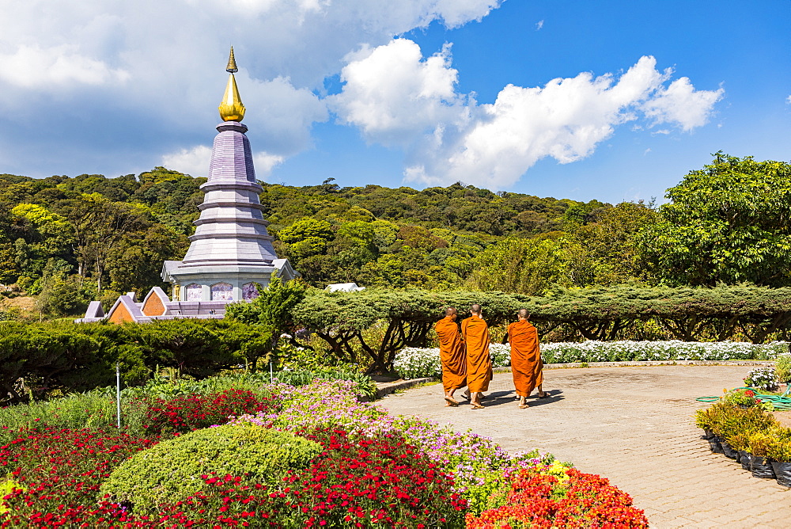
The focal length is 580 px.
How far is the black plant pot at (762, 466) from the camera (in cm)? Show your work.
Opposite edges: (750, 468), (773, 468)
True size ≈ 22.5 cm
Apparent size = 773 − 750 = 23 px
Distance = focal length × true size ÷ apparent size = 580 × 22.5 ÷ 23 = 567.4 cm
